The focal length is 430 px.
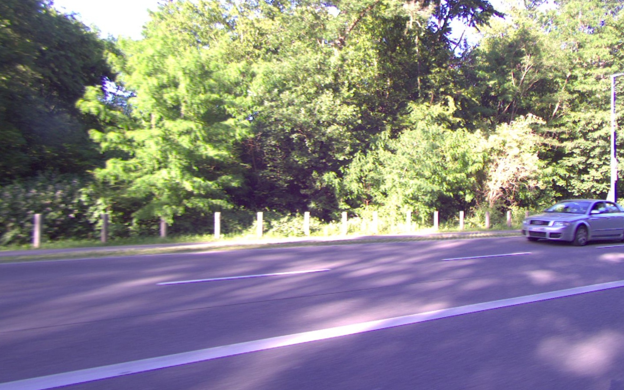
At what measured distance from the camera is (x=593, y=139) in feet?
88.4

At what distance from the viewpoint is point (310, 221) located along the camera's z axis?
1704cm

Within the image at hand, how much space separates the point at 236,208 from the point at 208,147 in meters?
3.74

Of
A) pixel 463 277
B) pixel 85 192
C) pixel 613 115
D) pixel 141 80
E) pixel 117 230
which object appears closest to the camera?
pixel 463 277

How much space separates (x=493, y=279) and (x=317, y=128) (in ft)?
44.6

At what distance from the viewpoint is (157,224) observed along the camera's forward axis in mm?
14679

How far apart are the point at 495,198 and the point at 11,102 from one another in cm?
2400

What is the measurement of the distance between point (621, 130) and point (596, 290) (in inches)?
934

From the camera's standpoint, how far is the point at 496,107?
96.5ft

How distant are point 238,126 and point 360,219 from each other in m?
6.58

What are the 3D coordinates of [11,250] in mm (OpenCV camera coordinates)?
(-6789, 1218, 10092)

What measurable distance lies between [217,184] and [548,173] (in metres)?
23.1

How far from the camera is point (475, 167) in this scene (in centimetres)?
2363

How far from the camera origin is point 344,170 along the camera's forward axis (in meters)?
21.7

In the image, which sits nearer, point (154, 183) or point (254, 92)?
point (154, 183)

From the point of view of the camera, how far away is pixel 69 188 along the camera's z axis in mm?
14160

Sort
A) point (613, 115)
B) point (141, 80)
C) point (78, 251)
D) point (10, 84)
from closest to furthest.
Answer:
point (78, 251)
point (141, 80)
point (10, 84)
point (613, 115)

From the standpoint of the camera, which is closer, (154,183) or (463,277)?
(463,277)

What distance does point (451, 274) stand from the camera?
23.5 ft

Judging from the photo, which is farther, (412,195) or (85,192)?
(412,195)

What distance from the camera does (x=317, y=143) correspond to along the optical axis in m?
20.3

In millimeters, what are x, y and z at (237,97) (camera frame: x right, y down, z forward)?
(-3375, -4312, 19765)

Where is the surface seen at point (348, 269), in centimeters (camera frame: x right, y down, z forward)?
(68, 131, 782)
